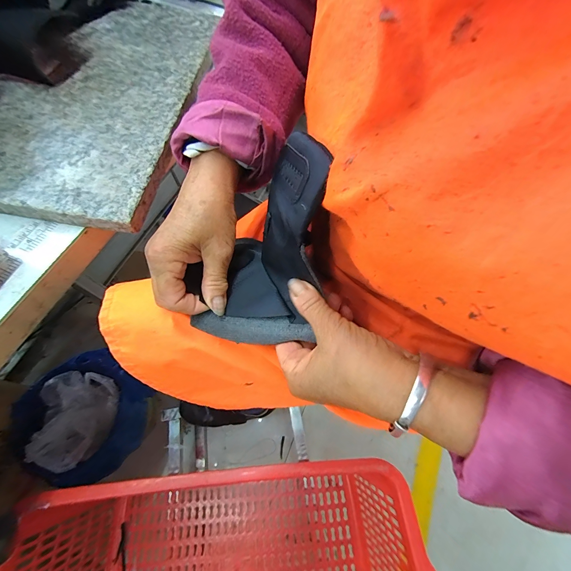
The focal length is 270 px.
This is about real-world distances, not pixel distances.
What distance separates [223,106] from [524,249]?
0.697ft

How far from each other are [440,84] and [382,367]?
14.0cm

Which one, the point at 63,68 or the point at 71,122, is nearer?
the point at 71,122

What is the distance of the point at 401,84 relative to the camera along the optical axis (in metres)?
0.122

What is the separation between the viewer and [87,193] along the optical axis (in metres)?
0.279

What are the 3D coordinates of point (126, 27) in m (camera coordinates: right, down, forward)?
(-0.232, -0.376, 0.397)

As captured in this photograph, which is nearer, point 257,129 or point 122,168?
point 257,129

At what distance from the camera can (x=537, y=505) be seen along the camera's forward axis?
0.129 m

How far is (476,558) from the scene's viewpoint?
0.707 m

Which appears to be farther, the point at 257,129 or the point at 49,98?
the point at 49,98

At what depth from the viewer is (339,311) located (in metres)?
0.228

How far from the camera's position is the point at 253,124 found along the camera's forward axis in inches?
8.24

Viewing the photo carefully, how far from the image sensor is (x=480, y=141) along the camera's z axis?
0.093 m

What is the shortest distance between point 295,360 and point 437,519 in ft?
2.935

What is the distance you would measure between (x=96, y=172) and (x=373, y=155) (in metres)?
0.295

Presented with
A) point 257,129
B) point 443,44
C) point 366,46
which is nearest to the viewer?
point 443,44

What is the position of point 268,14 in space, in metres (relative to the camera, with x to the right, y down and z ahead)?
(-0.014, -0.225, 0.226)

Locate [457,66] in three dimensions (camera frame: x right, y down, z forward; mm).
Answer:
(71, -90, 112)

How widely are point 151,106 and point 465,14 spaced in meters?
0.353

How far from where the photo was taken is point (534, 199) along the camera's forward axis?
9.0 cm

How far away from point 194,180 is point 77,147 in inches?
7.66

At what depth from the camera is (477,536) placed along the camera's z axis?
2.389ft

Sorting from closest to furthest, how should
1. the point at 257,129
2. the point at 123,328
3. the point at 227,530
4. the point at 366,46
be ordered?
the point at 366,46, the point at 257,129, the point at 123,328, the point at 227,530
